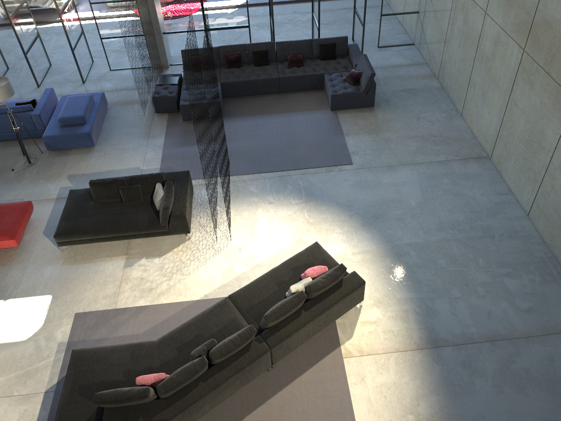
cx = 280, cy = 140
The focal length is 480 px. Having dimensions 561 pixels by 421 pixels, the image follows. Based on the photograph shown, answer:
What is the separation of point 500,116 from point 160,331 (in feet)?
21.4

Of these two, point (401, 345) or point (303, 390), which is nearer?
point (303, 390)

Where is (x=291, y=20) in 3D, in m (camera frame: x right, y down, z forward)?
(0.32, -3.46, 13.90)

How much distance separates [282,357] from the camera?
6.01 meters

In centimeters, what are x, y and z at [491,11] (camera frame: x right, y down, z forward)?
(367, -224, 836)

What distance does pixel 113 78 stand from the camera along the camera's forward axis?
11.8 metres

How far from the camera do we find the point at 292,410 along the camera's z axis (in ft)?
18.6

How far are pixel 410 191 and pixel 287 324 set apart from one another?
3.58m

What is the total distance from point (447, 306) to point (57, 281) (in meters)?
5.71

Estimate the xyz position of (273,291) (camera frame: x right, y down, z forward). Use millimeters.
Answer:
(-100, 2033, 6472)

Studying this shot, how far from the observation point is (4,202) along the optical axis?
28.3 feet

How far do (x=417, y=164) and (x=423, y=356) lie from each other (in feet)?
12.1

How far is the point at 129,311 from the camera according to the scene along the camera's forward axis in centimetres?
680

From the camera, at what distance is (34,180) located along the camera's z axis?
29.7ft

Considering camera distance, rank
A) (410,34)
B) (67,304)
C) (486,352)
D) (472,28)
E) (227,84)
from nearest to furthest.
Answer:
(486,352), (67,304), (472,28), (227,84), (410,34)

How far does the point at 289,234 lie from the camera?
7752mm

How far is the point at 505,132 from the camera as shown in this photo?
8.29m

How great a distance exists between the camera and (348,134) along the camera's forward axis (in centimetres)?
971

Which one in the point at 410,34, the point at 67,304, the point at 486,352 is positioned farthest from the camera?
the point at 410,34

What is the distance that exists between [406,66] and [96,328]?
8693 mm

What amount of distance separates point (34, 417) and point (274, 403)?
9.44ft

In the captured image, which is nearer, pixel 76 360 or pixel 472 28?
pixel 76 360

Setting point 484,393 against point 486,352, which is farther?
point 486,352
